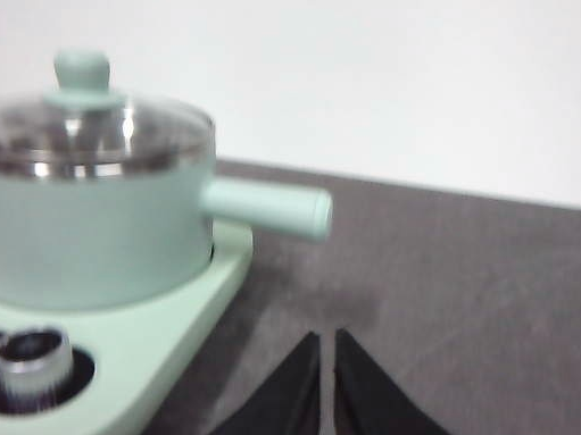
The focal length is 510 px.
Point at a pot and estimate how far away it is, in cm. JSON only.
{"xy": [90, 193], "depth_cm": 27.0}
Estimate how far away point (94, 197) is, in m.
0.272
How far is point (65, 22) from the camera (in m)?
0.729
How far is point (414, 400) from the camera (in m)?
0.334
